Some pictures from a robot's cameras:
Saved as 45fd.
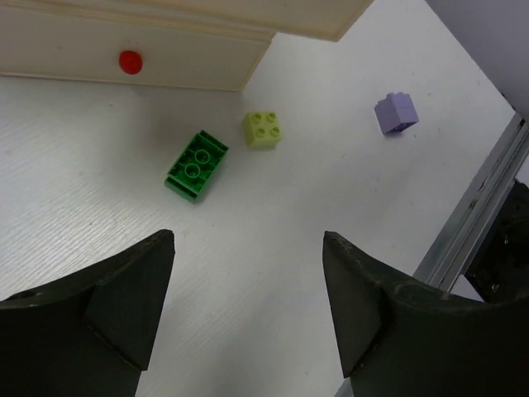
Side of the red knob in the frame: left.
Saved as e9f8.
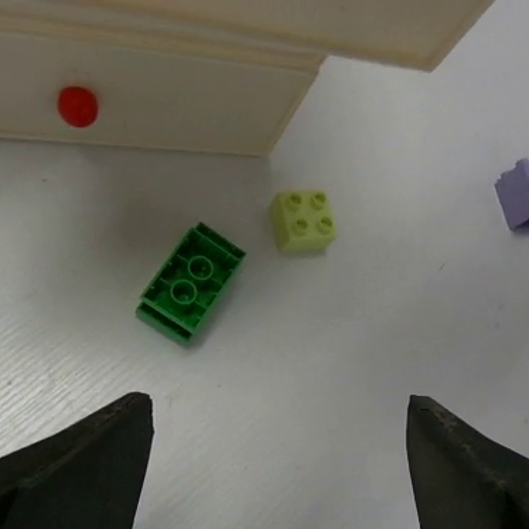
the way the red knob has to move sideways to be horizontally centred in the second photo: right.
